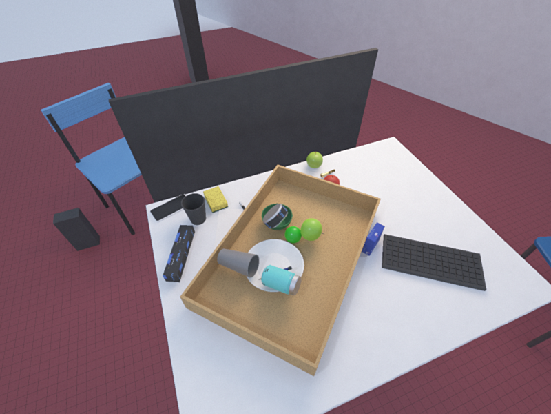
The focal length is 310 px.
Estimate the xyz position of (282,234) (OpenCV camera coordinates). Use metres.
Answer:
(0.022, 0.094, 1.072)

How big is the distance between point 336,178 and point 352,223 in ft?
0.61

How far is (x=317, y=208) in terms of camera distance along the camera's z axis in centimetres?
114.6

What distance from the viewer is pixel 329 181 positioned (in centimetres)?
113.5

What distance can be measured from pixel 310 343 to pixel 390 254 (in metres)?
0.38

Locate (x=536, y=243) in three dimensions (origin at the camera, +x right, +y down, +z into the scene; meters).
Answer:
(1.367, 0.190, 1.636)

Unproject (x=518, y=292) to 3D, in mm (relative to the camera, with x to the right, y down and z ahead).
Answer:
(725, 253, 929)

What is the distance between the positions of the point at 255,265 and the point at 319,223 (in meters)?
0.24

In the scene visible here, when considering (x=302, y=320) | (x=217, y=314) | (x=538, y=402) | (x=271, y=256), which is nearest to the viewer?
(x=217, y=314)

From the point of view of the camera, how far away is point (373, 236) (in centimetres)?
96.7

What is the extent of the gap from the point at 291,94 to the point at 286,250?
73.0cm

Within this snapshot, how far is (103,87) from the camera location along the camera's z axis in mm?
1960

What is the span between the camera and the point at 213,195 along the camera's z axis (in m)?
1.16

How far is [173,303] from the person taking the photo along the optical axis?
91.5 centimetres

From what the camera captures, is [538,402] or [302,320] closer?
[302,320]

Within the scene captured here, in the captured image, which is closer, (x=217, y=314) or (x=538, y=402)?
(x=217, y=314)

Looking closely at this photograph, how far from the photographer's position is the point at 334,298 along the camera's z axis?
0.92 meters

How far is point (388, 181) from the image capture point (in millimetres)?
1241

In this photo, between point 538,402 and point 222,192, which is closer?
point 222,192

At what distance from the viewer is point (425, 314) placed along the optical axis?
888 mm

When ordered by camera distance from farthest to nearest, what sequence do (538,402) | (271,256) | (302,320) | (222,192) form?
(538,402) → (222,192) → (271,256) → (302,320)

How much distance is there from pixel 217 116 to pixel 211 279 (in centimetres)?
69.9

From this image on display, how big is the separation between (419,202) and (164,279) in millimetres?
930
